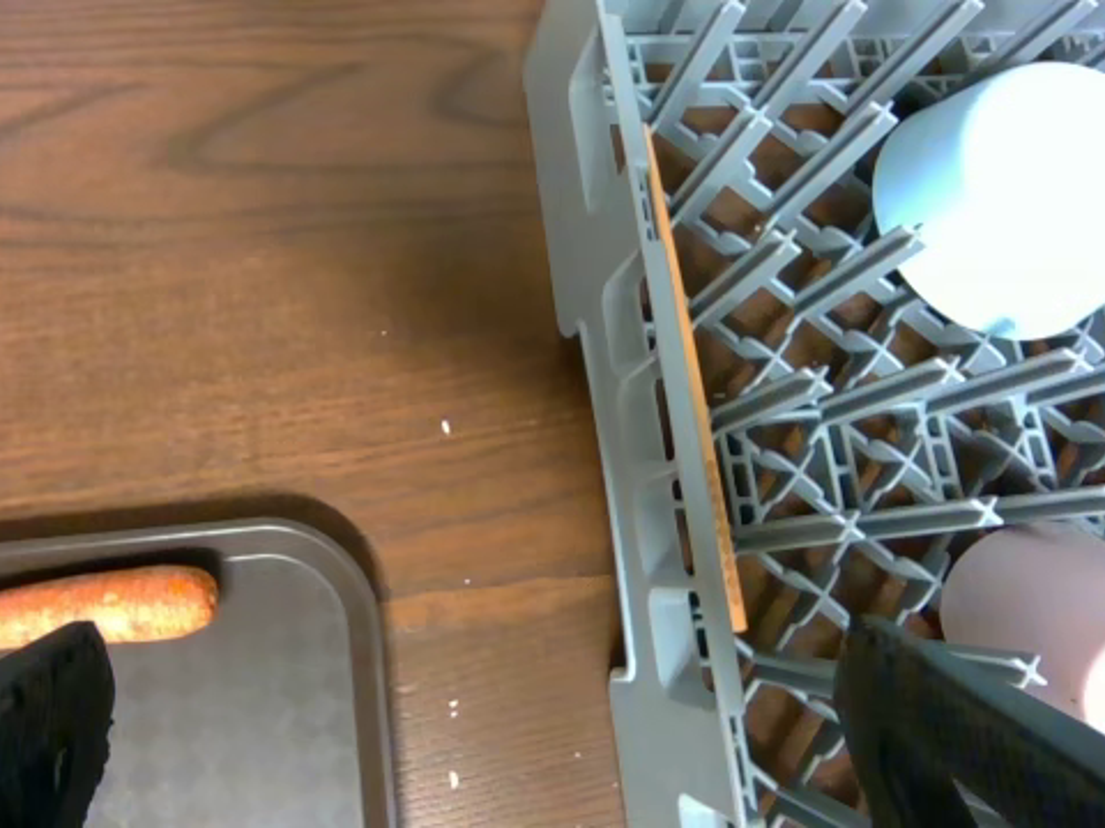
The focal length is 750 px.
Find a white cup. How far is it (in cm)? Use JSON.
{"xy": [1032, 171], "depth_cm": 28.7}
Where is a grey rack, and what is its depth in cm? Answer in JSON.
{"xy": [915, 433], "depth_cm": 34.5}
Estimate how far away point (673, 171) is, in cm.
37.2
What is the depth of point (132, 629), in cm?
28.5
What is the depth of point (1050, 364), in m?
0.311
